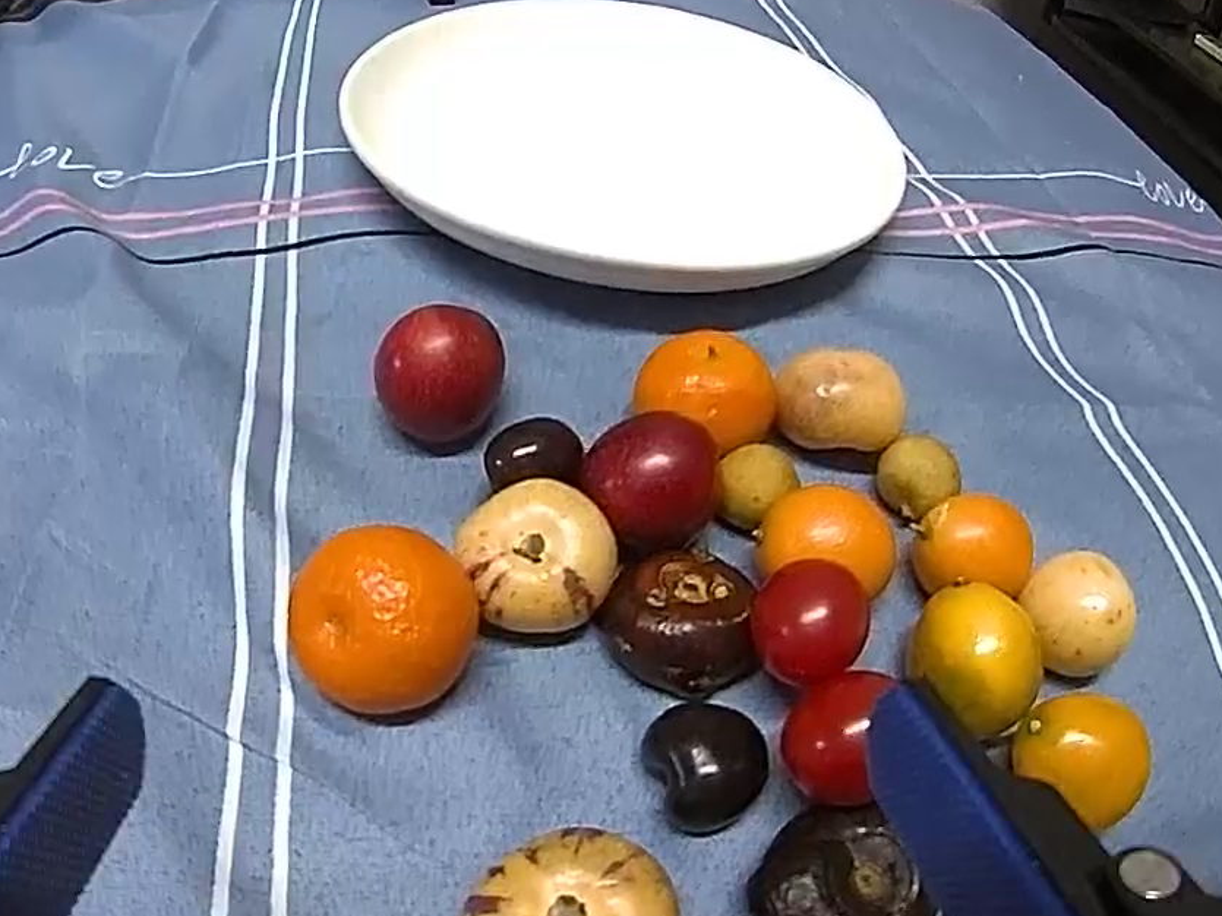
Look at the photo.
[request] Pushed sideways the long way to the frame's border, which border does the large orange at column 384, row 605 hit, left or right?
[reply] Right.
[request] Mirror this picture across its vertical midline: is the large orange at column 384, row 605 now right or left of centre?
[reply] Right.
